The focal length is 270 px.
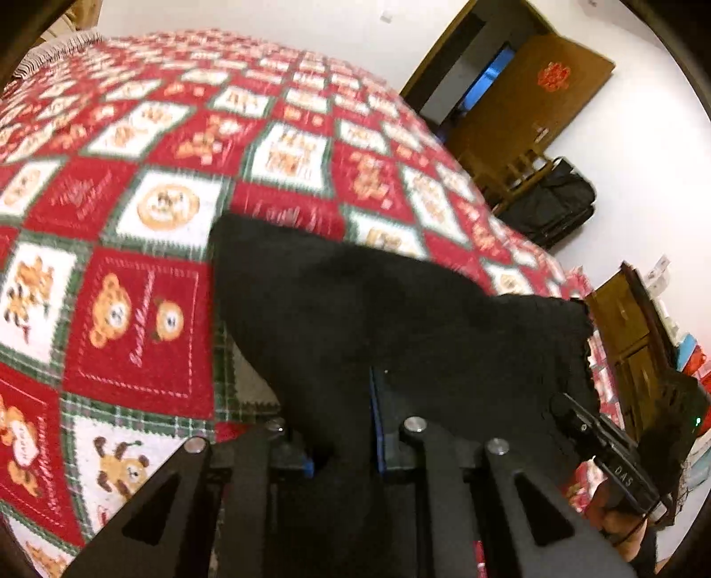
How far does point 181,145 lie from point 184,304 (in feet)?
0.613

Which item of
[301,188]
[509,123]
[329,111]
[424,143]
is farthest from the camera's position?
[509,123]

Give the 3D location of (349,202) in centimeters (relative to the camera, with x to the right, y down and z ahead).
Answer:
(0.2, -10.0, 25.6)

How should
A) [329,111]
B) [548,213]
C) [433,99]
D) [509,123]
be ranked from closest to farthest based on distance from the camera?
[329,111]
[548,213]
[509,123]
[433,99]

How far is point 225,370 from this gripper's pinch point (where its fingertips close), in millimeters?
67

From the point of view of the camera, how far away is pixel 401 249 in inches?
9.83

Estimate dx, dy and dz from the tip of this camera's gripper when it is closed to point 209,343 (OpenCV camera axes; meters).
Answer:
(-0.077, -0.012, 0.007)

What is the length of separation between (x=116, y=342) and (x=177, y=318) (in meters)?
0.042

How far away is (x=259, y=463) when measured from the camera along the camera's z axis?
0.199 feet

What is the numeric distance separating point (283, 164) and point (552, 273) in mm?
532

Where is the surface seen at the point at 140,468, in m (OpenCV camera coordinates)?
(-0.103, 0.082, 0.087)

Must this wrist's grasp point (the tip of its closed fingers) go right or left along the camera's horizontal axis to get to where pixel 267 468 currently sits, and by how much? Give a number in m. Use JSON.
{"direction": "left", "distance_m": 0.021}

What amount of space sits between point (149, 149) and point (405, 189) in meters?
0.303

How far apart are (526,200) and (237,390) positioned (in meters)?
2.017

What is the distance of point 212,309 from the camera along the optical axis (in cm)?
14.8

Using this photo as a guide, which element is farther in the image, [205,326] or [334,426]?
[205,326]

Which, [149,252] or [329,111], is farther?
[329,111]

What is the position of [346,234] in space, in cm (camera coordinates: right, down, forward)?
(-0.1, -5.8, 22.8)

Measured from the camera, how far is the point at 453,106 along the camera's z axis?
3.092 m

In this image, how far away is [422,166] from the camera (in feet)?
1.324

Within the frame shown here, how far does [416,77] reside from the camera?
5.300ft

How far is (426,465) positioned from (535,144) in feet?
7.496

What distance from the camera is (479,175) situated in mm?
1496

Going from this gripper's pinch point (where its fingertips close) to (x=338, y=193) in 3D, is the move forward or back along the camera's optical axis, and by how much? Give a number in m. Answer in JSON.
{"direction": "forward", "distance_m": 0.127}

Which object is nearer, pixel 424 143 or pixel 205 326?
pixel 205 326

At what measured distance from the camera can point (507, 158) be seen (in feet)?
5.345

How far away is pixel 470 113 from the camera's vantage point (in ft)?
6.605
